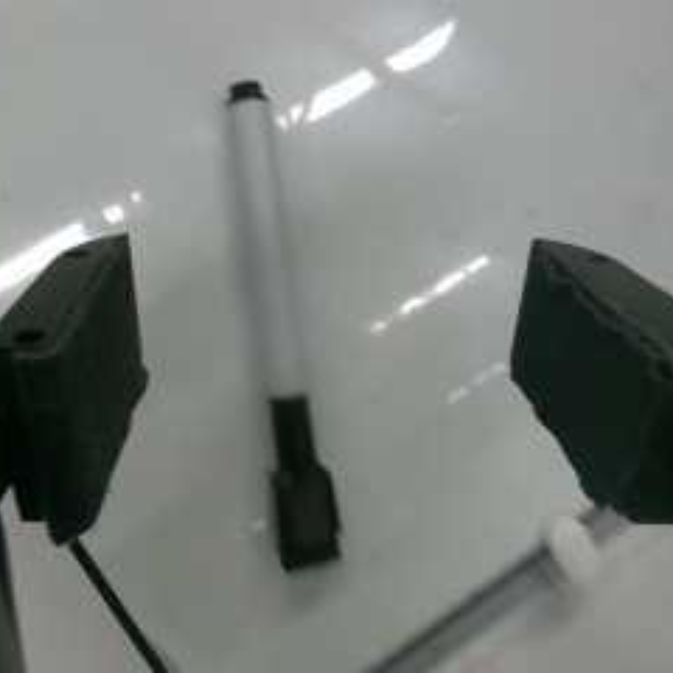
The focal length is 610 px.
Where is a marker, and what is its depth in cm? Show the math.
Pixel: (276, 318)
Opposite edges: (244, 81), (313, 564)
Size in the image = √((313 − 244)² + (564 − 81)²) = 488 px
Actual size ≈ 12.4 cm
Depth = focal length × actual size / size in the image = 610 × 12.4 / 488 = 15.5 cm
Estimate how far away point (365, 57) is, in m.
0.16
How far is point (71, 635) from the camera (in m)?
0.21
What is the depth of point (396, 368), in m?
0.16
